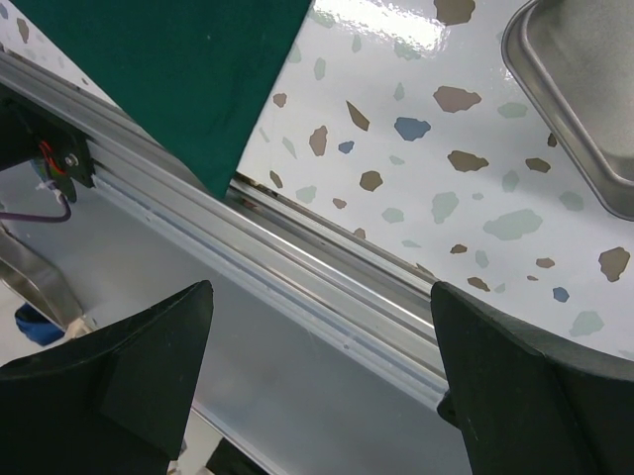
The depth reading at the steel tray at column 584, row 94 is 150mm.
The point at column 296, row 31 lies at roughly 200mm from the camera.
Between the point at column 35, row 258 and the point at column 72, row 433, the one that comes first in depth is the point at column 72, row 433.
